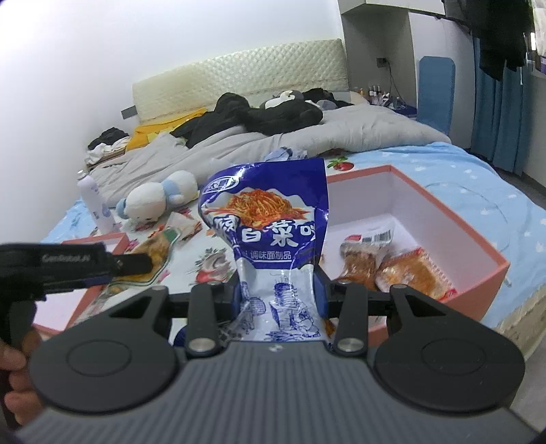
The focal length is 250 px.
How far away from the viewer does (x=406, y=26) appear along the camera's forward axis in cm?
132.0

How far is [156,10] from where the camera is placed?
57.83 inches

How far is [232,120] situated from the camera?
1.015m

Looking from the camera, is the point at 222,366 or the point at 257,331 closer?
the point at 222,366

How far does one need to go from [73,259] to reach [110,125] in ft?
8.161

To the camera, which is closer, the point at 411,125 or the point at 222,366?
the point at 222,366

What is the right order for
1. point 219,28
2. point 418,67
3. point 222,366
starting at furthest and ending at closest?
1. point 219,28
2. point 418,67
3. point 222,366

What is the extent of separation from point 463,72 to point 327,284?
2.395 meters

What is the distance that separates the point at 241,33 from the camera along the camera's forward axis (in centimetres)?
168.1

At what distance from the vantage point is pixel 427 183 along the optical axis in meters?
0.605

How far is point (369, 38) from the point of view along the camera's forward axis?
66.51 inches

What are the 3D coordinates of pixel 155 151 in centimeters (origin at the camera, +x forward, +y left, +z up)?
(109.5, 58.5, 28.7)

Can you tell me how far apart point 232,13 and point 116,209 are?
6.129 ft

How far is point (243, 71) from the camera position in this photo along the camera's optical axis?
1.794 metres

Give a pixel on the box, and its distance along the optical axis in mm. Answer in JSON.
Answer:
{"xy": [478, 246], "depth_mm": 248}

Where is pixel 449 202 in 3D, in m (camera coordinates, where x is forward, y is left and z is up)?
(0.510, -0.417, 0.021)

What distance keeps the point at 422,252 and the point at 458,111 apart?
2.047 meters

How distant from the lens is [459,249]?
0.292m
